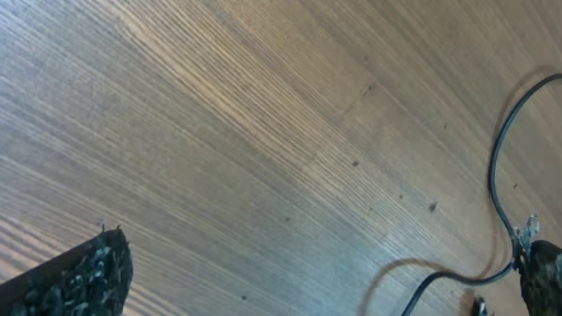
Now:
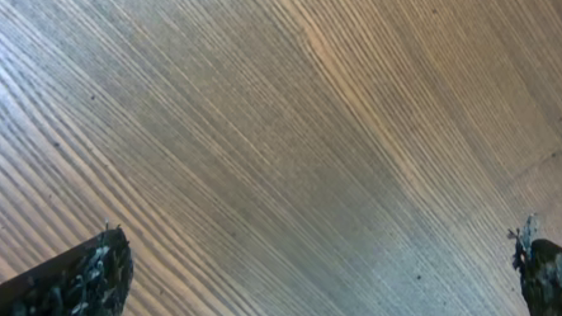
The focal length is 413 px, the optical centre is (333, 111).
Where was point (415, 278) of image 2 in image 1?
[284, 221]
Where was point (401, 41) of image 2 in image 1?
[213, 14]
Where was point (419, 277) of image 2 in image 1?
[287, 219]
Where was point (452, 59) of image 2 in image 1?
[262, 22]
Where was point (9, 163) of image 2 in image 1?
out of view
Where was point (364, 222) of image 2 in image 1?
[224, 181]
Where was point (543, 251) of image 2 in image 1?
on the gripper
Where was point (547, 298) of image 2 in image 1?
on the gripper
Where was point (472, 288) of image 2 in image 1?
[336, 216]
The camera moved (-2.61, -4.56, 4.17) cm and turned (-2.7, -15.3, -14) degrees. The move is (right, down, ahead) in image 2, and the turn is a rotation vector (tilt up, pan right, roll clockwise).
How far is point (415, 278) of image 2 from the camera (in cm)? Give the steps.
Same point in image 1: (284, 221)
Lens distortion: small
Without the rotation = (284, 221) rotated by (2.7, 15.3, 14) degrees = (371, 199)
Disparity in y = 199 - 278 = -79 px
Pixels from centre = 199 - 111 = 88 px
Depth = (focal length * move down - pixels from centre * move ahead) / disparity = (413 * (-4.56) - 88 * 4.17) / (-79) = (-1883.28 - 366.96) / (-79) = -2250.24 / (-79) = 28.5 cm
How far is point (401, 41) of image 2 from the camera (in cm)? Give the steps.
Same point in image 1: (213, 14)
Lens distortion: small
Without the rotation = (213, 14) rotated by (2.7, 15.3, 14) degrees = (353, -16)
Disparity in y = -16 - 41 = -57 px
Pixels from centre = -16 - 111 = -127 px
Depth = (focal length * move down - pixels from centre * move ahead) / disparity = (413 * (-4.56) - (-127) * 4.17) / (-57) = (-1883.28 - (-529.59)) / (-57) = -1353.69 / (-57) = 23.7 cm
